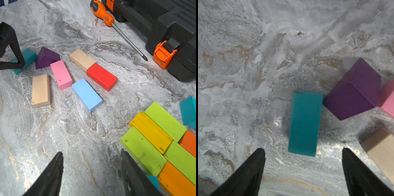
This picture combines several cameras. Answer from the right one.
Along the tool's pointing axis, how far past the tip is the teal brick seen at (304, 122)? Around 2.1 centimeters forward.
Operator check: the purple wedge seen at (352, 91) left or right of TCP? The purple wedge seen at (352, 91)? right.
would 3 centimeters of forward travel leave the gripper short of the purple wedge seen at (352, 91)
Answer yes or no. no
